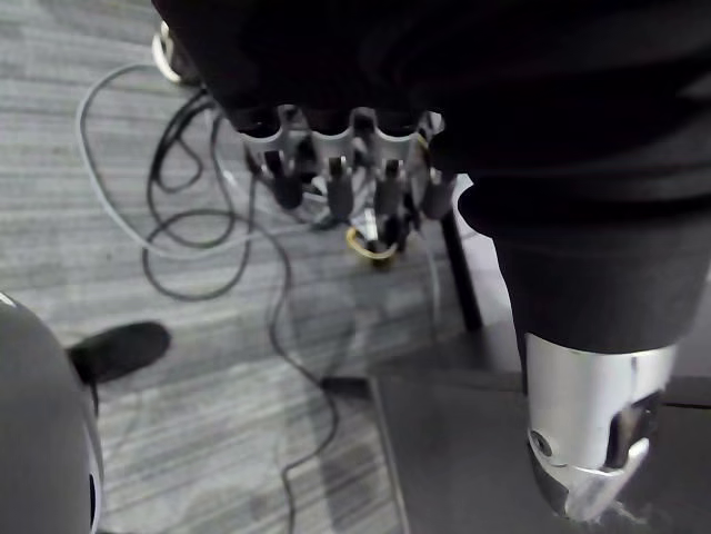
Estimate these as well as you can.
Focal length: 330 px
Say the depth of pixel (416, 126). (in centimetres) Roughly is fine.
approx. 10cm
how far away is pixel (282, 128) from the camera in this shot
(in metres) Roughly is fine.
approx. 0.10m
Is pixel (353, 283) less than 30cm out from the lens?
no
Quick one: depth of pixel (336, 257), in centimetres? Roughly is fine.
approx. 74cm
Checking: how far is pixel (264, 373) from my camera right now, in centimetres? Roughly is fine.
approx. 61cm
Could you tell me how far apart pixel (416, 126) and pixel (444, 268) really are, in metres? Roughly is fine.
approx. 0.82m
